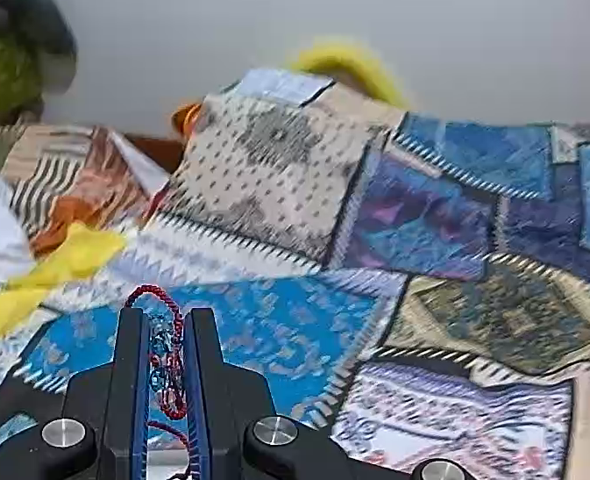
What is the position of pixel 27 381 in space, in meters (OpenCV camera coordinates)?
(-0.190, 0.108, 0.354)

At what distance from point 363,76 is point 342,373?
121.6 cm

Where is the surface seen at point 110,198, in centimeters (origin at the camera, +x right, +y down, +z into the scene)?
(-35.5, -7.8, 99.9)

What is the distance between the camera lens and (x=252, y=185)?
66.0 centimetres

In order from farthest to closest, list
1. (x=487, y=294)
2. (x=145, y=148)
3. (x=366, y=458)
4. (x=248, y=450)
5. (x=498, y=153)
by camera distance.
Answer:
(x=145, y=148), (x=498, y=153), (x=487, y=294), (x=366, y=458), (x=248, y=450)

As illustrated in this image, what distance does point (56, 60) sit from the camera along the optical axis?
165.9 cm

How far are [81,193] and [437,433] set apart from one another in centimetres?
84.5

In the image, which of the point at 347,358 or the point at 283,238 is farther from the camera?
the point at 283,238

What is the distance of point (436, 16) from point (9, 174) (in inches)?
45.09

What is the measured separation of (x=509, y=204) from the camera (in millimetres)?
720

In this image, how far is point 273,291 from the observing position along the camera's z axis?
49.1 centimetres

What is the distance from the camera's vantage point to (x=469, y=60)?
4.579ft

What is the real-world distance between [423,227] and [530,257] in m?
0.17

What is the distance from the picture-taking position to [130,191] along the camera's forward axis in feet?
3.36

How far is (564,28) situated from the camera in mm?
1273

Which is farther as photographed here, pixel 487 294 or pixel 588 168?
pixel 588 168

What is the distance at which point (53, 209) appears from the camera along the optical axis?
0.93 m

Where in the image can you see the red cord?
(170, 376)
